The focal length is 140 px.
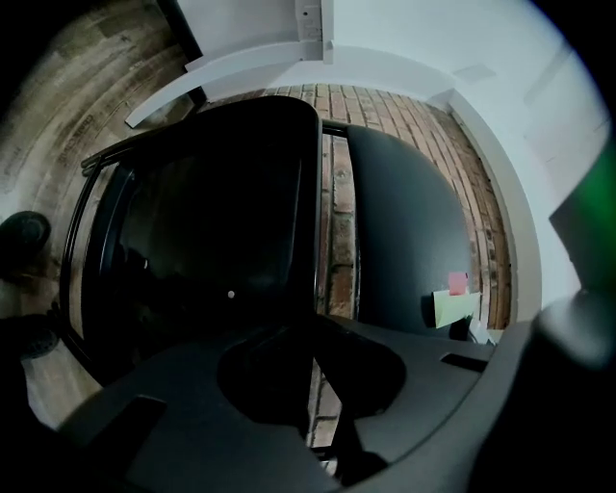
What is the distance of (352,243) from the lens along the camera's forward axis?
300 mm

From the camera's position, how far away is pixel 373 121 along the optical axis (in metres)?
0.39

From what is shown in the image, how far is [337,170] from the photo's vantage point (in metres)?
0.34

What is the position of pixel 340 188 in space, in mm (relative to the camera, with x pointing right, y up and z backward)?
(79, 133, -330)

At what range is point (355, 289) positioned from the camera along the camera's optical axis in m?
0.28

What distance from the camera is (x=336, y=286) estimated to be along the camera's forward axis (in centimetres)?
28.1

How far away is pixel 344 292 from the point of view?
0.28 metres

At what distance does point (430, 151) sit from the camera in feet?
1.18

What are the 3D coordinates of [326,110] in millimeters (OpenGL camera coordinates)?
(71, 478, -410)

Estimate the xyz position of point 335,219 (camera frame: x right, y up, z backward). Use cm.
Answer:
(6.2, 5.4, -31.3)

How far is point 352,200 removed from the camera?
0.32 m

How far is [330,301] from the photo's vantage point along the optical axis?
27.4 cm
